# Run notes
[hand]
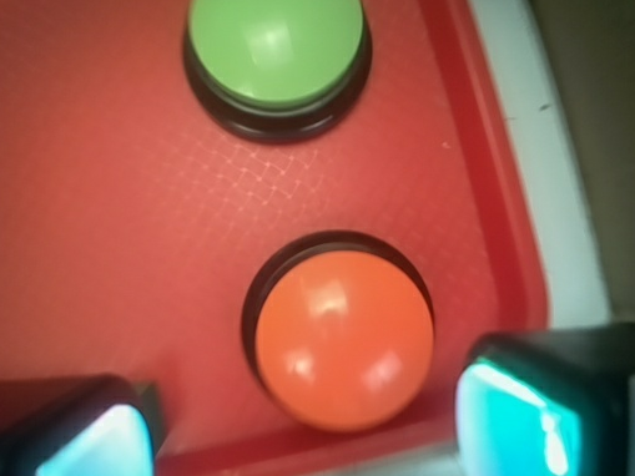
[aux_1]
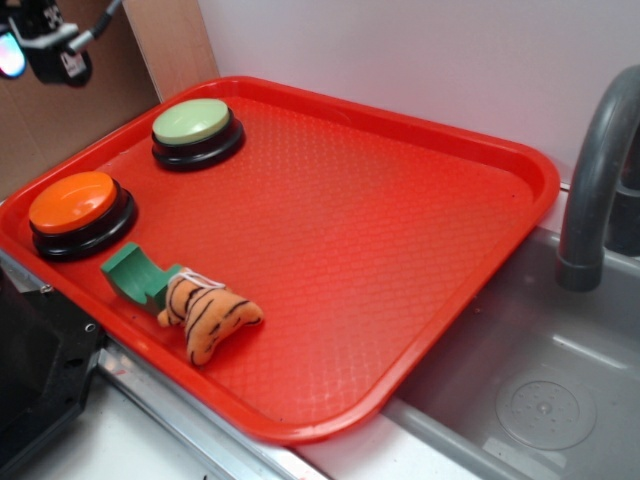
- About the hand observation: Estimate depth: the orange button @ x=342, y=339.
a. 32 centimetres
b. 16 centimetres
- b. 16 centimetres
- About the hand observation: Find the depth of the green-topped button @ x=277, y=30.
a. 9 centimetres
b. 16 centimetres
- b. 16 centimetres
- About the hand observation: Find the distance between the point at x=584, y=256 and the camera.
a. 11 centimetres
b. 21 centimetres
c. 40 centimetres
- b. 21 centimetres
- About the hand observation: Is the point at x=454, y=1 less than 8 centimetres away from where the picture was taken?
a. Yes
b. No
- b. No
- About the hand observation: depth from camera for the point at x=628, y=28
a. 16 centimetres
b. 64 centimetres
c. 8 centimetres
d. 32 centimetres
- a. 16 centimetres
